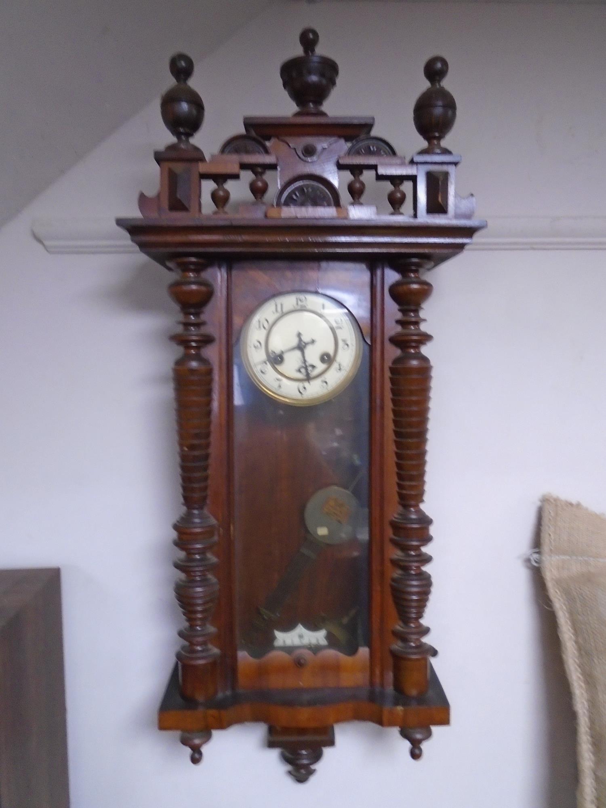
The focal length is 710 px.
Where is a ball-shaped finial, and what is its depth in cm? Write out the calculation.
Location: (434, 108)
Edges: (433, 153), (436, 55)
Size in the image = √((436 − 433)² + (153 − 55)²) = 98 px
Physical size ≈ 12.4 cm
Depth = focal length × physical size ÷ size in the image = 710 × 12.4 ÷ 98 = 89.8 cm
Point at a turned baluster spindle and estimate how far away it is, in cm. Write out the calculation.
Location: (194, 483)
Edges: (191, 257), (198, 699)
Size in the image = √((198 − 191)² + (699 − 257)²) = 442 px
Physical size ≈ 57.8 cm
Depth = focal length × physical size ÷ size in the image = 710 × 57.8 ÷ 442 = 92.8 cm
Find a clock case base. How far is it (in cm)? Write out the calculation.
Location: (303, 716)
Edges: (157, 718), (448, 713)
Size in the image = √((448 − 157)² + (718 − 713)²) = 291 px
Physical size ≈ 38.5 cm
Depth = focal length × physical size ÷ size in the image = 710 × 38.5 ÷ 291 = 93.9 cm
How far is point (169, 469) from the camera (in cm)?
113.7
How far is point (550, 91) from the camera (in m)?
1.158
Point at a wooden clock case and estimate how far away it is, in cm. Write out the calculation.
Location: (395, 391)
Edges: (299, 781), (310, 29)
Size in the image = √((310 − 299)² + (781 − 29)²) = 752 px
Physical size ≈ 98.8 cm
Depth = focal length × physical size ÷ size in the image = 710 × 98.8 ÷ 752 = 93.3 cm
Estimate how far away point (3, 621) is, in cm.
94.3
